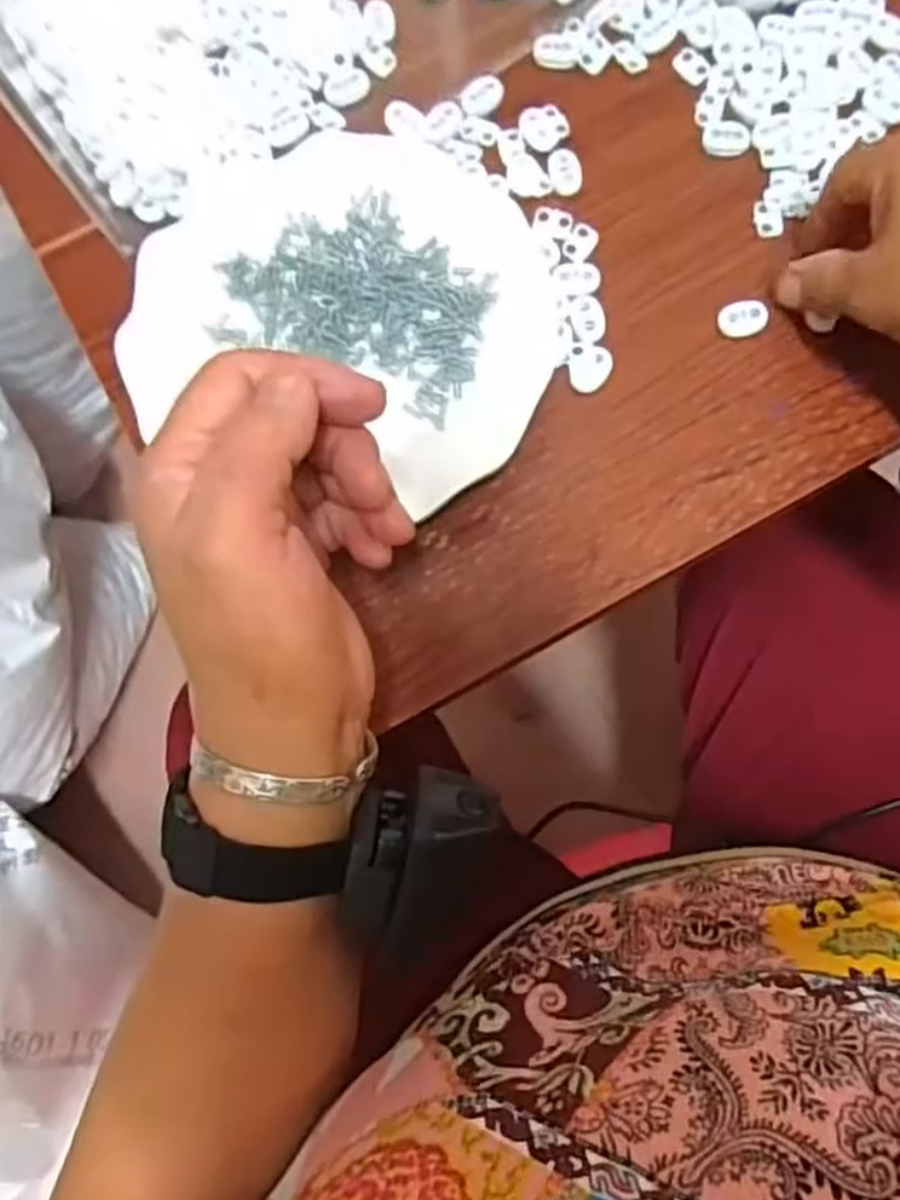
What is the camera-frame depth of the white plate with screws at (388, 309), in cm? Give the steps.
Opposite edges: (114, 336), (558, 336)
True span across the line of sight ≈ 19.9 cm
Apparent span = 558 − 114 = 444 px
Focal length ≈ 830 px
Depth = focal length × true span / apparent span = 830 × 19.9 / 444 = 37.2 cm
